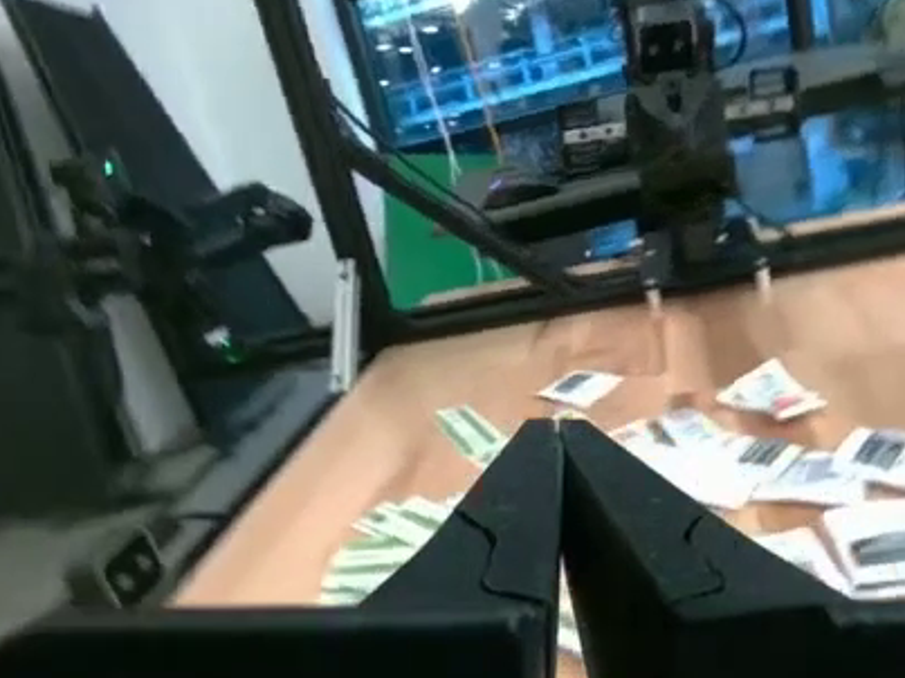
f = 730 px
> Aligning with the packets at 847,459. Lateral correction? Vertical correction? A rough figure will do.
Jog 187 mm to the right and 159 mm down.
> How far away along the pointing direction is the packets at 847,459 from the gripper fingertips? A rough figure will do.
Roughly 260 mm ahead of the tips.
